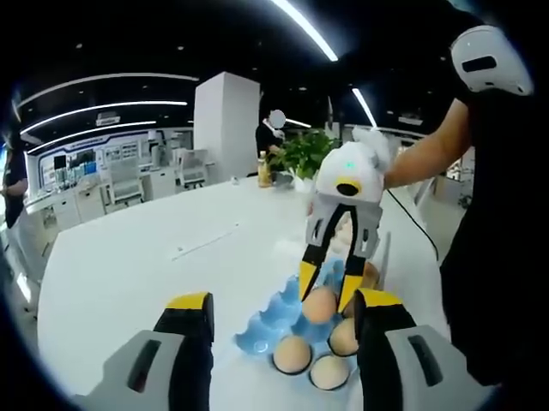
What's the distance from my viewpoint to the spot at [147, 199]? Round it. That's 2.0 meters.
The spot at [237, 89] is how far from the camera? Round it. About 2.7 meters from the camera.
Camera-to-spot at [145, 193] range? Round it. Roughly 2.0 meters from the viewpoint.
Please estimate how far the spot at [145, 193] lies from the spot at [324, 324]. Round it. About 2.7 meters.
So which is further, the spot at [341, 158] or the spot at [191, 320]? The farther one is the spot at [341, 158].
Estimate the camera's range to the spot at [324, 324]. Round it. The depth is 0.2 meters.
